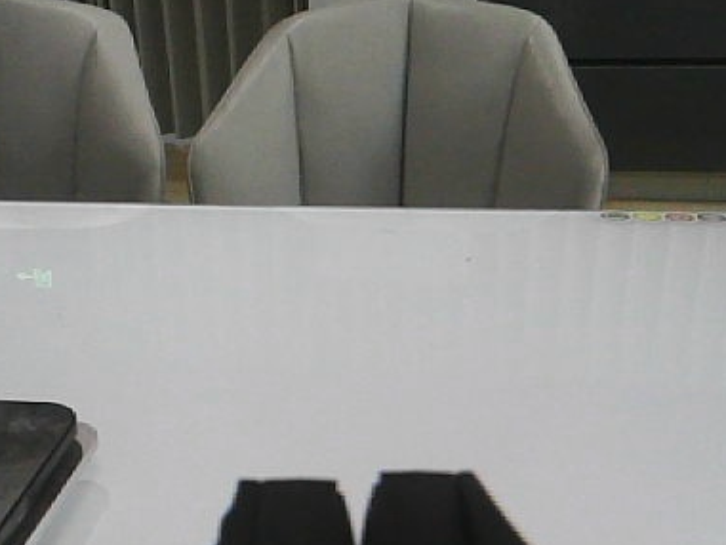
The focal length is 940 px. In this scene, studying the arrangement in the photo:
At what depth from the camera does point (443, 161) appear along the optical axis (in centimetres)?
113.2

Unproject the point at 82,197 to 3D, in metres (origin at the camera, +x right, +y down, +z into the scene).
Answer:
(-0.341, -0.091, 1.135)

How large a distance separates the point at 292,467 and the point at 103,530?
0.10m

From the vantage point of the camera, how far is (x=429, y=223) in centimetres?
83.2

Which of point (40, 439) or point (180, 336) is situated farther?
point (180, 336)

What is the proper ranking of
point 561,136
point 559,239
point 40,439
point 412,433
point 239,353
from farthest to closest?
point 561,136, point 559,239, point 239,353, point 412,433, point 40,439

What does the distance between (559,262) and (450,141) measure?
41.5 cm

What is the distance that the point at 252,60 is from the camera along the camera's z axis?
1.14m

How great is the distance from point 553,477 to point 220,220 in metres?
0.47

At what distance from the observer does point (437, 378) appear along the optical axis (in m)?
0.56

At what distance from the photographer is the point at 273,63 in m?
1.12

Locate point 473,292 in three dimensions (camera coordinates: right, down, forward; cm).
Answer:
(8.1, 1.5, 68.6)

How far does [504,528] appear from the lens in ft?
0.34

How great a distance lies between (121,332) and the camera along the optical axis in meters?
0.63

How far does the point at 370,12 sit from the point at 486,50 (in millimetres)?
155

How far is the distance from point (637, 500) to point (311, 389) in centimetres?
19.5

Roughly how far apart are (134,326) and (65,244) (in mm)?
191

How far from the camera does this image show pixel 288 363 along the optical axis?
0.58m

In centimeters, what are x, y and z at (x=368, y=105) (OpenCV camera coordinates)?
(0.7, -20.3, 114.6)

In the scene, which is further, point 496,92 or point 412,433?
point 496,92

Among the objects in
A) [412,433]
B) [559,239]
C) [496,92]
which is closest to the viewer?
[412,433]

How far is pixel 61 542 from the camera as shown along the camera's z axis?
41.8 cm

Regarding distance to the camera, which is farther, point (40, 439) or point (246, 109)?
point (246, 109)
